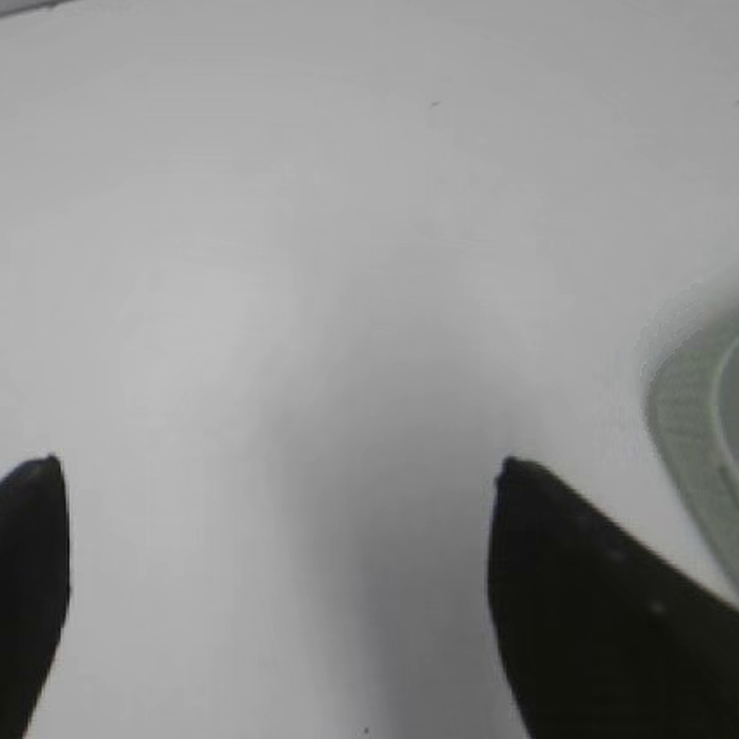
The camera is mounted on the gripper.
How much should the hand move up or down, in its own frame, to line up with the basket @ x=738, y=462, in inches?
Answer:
Down: 3.4 inches
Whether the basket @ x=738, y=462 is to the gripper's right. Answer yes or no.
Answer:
Yes
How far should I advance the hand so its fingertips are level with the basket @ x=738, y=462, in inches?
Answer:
Around 6.0 inches
